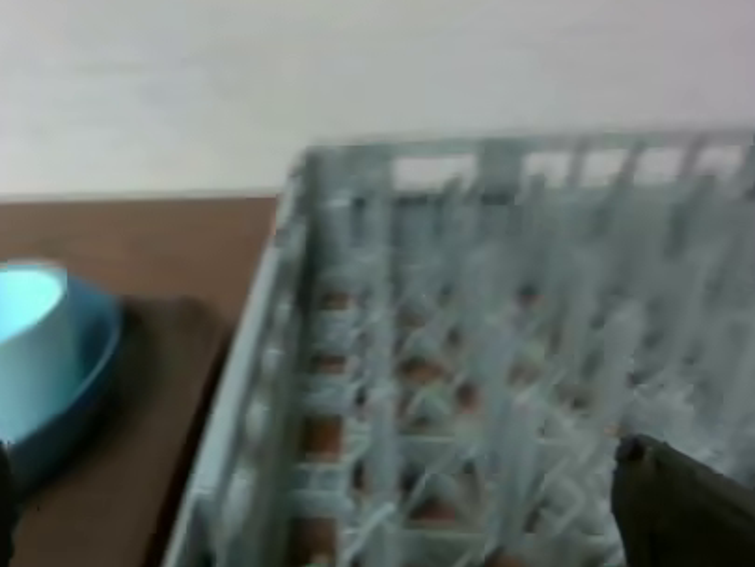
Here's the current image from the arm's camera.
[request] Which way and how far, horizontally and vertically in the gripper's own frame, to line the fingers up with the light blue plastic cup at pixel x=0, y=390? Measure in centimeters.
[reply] left by 14.1 centimeters / down by 9.8 centimeters
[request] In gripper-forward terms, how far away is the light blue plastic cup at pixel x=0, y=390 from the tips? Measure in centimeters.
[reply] approx. 16.0 centimeters
